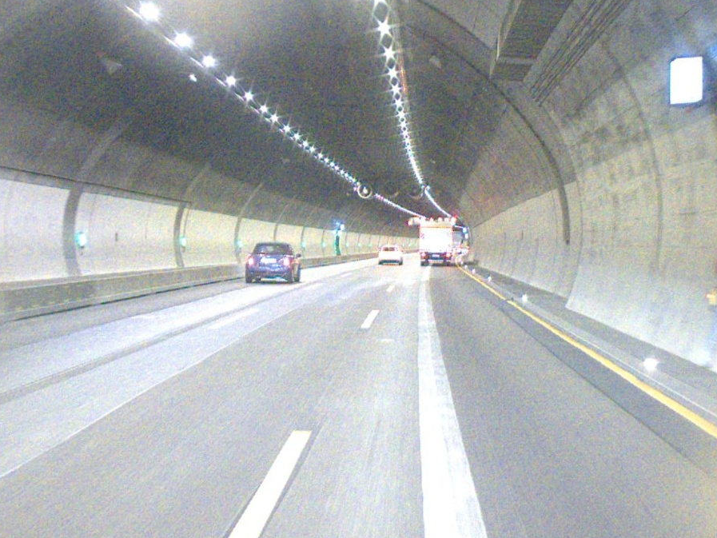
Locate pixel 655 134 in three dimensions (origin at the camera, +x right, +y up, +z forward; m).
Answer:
(4.52, 1.95, 19.38)

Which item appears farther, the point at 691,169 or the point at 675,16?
the point at 691,169

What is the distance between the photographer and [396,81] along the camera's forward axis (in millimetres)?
51412

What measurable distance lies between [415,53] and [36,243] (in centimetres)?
1379

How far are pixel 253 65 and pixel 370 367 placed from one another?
113 ft

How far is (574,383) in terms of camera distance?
14.3 metres

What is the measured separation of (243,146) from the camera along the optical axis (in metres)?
69.4

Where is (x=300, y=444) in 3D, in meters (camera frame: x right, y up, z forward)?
(-0.43, -1.27, 9.94)

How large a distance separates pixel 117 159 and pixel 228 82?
5.07 meters

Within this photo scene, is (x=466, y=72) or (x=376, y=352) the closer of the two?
(x=376, y=352)

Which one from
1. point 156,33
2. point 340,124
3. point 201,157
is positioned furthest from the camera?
point 340,124

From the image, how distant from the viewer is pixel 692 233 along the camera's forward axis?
17698 millimetres

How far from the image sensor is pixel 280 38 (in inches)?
1749

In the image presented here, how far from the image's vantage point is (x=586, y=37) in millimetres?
20429

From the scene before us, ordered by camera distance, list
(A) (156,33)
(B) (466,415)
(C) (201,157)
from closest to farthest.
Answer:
(B) (466,415) → (A) (156,33) → (C) (201,157)

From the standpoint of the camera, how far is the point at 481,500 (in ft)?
25.8

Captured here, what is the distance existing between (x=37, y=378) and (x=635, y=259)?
11.4 m

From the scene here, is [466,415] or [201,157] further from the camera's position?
[201,157]

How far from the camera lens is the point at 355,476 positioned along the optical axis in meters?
8.63

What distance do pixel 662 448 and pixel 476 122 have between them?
39049 mm

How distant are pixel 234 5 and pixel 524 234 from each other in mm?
19392

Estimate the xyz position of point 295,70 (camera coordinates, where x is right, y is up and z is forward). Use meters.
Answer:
(-2.53, 7.64, 52.36)

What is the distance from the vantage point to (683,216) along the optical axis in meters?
18.3
